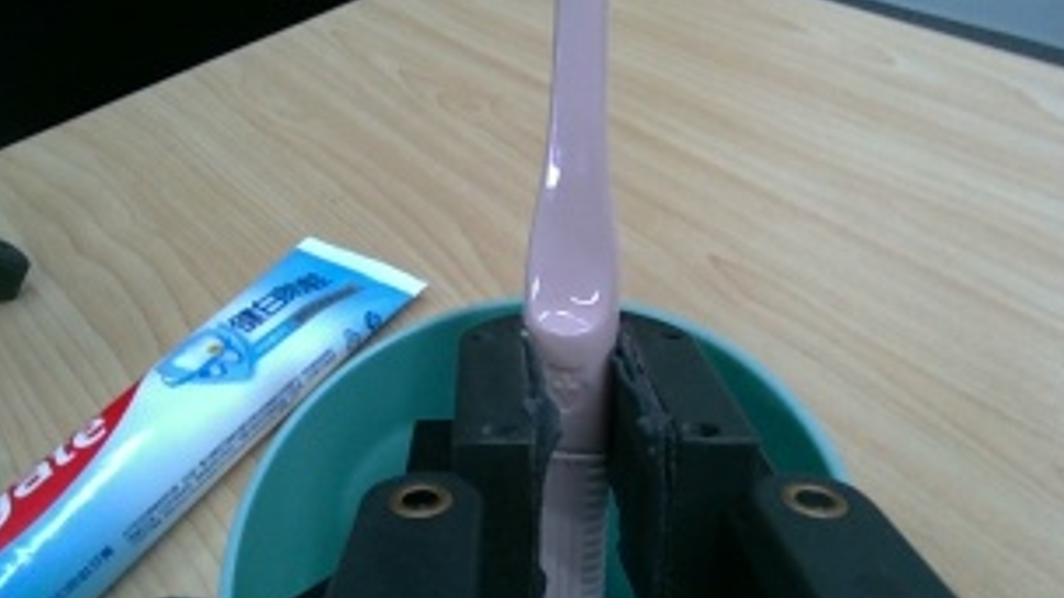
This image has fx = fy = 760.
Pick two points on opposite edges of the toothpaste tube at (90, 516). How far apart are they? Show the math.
Actual size ≈ 3.6 cm
Edges: (41, 463), (131, 561)
Size in pixels = √((131 − 41)² + (561 − 463)²) = 133 px
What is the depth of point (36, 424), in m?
0.263
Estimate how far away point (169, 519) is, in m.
0.219
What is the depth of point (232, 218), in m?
0.334
